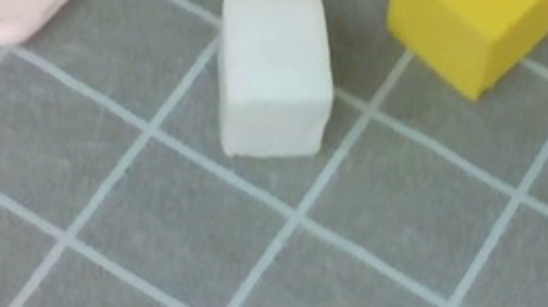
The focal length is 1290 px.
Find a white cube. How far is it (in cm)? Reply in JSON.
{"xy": [278, 73], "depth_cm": 33.5}
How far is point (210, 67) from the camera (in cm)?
37.6
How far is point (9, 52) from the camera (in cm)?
37.3
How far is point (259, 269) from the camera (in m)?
0.352
